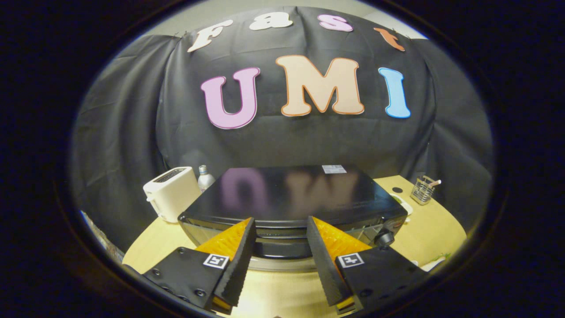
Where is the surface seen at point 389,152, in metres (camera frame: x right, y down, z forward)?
(0.518, -0.070, 0.585)

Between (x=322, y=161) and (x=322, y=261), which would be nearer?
(x=322, y=261)

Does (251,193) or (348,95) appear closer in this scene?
(251,193)

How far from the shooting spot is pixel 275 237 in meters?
0.145

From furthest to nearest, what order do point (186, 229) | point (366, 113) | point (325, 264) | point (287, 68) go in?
point (366, 113) > point (287, 68) > point (186, 229) > point (325, 264)

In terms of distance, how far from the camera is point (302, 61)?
45.2 cm

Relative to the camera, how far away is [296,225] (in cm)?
14.8

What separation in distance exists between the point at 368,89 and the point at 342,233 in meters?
0.675

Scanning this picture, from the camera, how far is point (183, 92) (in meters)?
0.529

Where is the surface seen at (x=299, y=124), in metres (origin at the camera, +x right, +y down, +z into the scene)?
(0.053, -0.189, 0.565)

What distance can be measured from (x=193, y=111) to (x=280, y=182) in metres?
0.642

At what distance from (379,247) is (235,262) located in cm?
9.3

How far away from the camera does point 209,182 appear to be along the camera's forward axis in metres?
0.406

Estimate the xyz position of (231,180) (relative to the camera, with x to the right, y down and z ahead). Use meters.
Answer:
(-0.111, 0.036, 0.276)

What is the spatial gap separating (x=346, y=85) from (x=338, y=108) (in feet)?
0.437

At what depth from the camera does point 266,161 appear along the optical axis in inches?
24.95

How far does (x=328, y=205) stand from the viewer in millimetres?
180

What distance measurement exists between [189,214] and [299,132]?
0.515 metres

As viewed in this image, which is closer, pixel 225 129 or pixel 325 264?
pixel 325 264

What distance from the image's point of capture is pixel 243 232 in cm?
10.9

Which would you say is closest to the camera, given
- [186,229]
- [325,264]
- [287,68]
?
[325,264]

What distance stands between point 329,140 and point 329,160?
103 millimetres

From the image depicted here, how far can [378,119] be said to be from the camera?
1.744 feet
